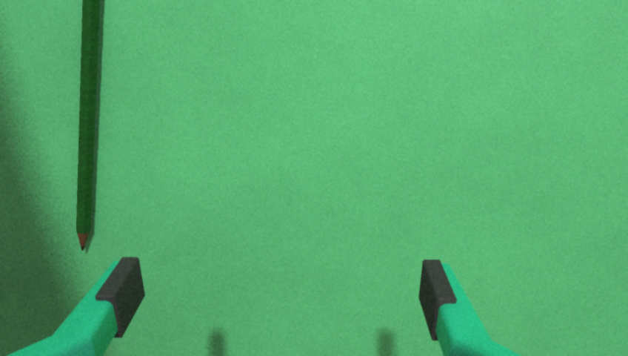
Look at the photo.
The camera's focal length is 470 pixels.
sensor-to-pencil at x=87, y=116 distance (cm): 21.6
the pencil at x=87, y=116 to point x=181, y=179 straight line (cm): 5.1
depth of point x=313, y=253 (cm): 24.5
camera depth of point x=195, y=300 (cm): 25.9
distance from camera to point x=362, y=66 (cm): 20.9
